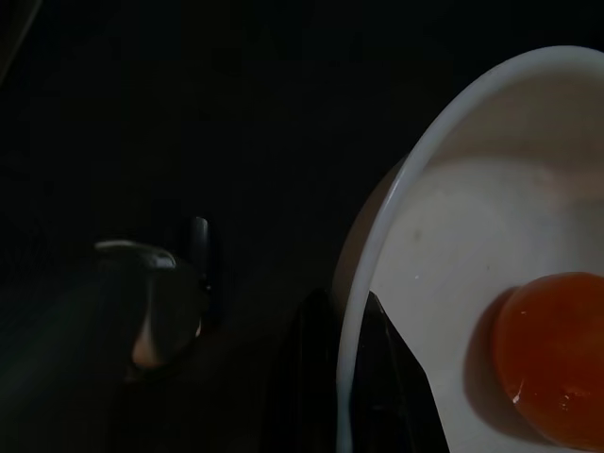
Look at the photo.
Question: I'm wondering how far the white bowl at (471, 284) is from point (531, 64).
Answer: Around 8 centimetres, point to point.

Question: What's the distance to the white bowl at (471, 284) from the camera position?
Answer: Estimated at 13 centimetres.

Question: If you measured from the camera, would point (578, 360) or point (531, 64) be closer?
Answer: Closer: point (531, 64)

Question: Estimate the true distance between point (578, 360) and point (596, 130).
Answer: Best guess: 7 centimetres.

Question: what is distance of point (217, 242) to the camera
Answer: I'd say 61 centimetres.

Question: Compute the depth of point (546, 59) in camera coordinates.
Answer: Somewhere near 8 centimetres.

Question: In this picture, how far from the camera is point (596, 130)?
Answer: Approximately 11 centimetres.

